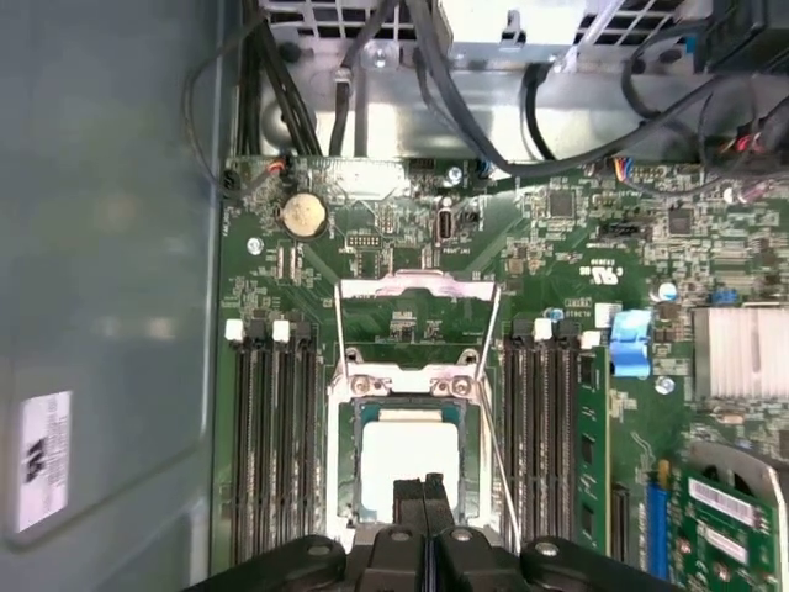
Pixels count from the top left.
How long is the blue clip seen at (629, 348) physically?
That's around 3.1 cm.
